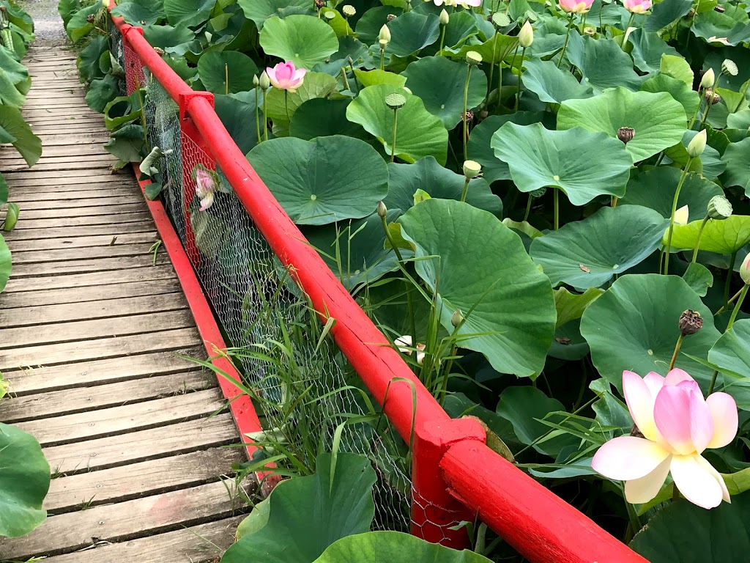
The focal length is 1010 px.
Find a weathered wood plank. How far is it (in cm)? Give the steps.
Position in the image: (143, 444)
Opposite edges: (50, 462), (236, 428)
Apparent span = √((236 − 50)² + (462 − 428)²) = 189 px
Real span ≈ 60.4 cm
Depth = focal length × real span ÷ apparent span = 1010 × 60.4 ÷ 189 = 322.8 cm
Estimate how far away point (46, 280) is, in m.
4.075
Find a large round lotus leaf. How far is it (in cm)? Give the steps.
Position in the image: (483, 283)
Opposite edges: (425, 201), (543, 366)
Apparent span = √((543 − 425)² + (366 − 201)²) = 203 px
Real span ≈ 52.8 cm
Depth = focal length × real span ÷ apparent span = 1010 × 52.8 ÷ 203 = 262.7 cm
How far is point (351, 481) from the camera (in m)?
2.255
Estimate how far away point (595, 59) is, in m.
4.070
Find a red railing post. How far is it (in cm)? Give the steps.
Position in the image: (190, 163)
Opposite edges: (193, 92), (193, 266)
Apparent span = 266 − 92 = 174 px
Real span ≈ 65.6 cm
Depth = focal length × real span ÷ apparent span = 1010 × 65.6 ÷ 174 = 380.8 cm
